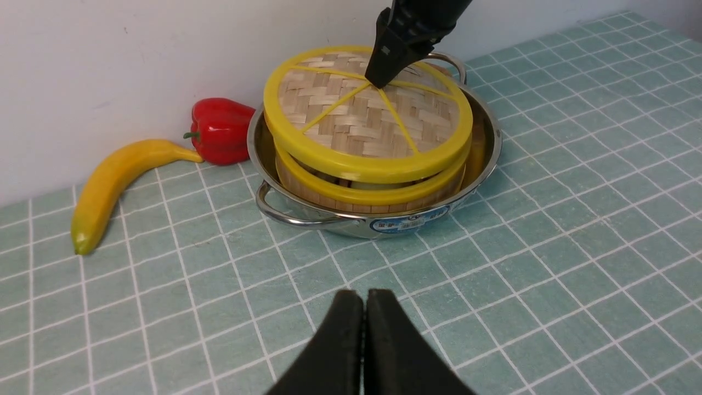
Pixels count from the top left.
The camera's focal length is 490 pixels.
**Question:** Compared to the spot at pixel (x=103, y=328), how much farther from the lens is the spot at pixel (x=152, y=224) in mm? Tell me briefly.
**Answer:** The spot at pixel (x=152, y=224) is farther by 87 millimeters.

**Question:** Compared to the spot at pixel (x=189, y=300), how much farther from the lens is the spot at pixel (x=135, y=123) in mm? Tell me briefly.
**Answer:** The spot at pixel (x=135, y=123) is farther by 106 millimeters.

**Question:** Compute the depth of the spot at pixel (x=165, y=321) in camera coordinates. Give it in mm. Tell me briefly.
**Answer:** It's 458 millimeters away.

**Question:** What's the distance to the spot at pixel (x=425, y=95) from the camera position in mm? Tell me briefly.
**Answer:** It's roughly 517 millimeters from the lens.

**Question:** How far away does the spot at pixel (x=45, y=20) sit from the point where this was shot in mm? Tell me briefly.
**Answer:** I'd say 466 millimeters.

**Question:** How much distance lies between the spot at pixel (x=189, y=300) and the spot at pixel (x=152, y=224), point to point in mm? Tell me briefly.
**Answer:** They're about 117 millimeters apart.

